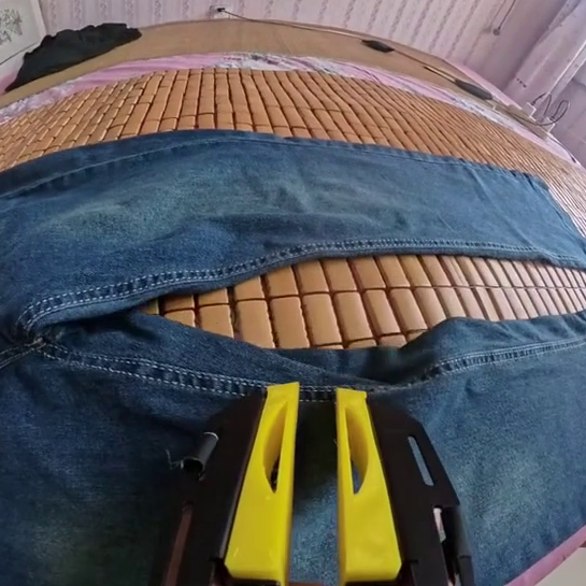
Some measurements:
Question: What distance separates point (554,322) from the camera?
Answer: The depth is 28.0 centimeters.

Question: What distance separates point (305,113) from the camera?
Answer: The depth is 46.0 centimeters.

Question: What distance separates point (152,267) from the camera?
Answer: The depth is 21.8 centimeters.

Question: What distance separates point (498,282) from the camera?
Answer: The depth is 30.2 centimeters.

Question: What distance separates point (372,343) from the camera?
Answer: The depth is 22.6 centimeters.

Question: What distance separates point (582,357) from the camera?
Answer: The depth is 25.6 centimeters.

